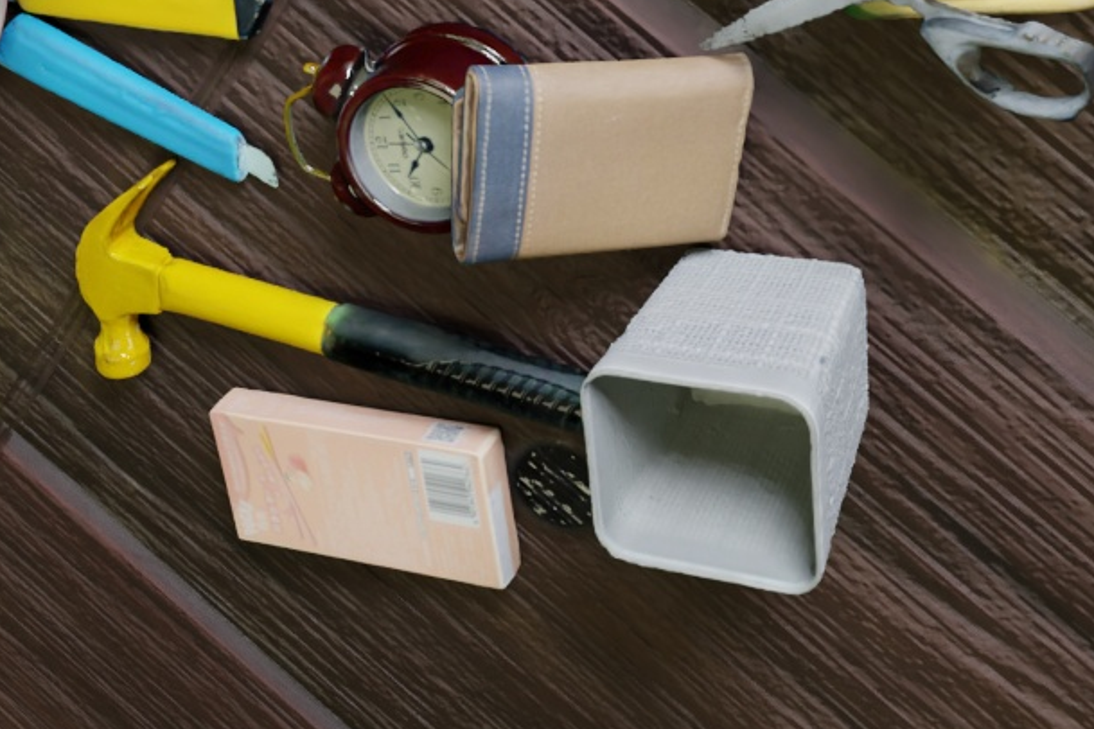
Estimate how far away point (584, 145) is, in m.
0.641
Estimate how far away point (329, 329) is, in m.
0.783
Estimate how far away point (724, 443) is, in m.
0.615
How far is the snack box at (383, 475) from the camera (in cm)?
84.0
